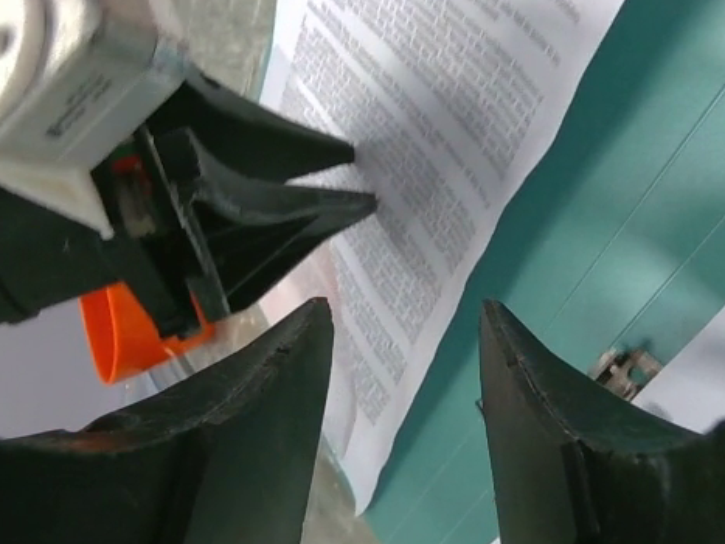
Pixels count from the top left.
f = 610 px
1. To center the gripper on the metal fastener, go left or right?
right
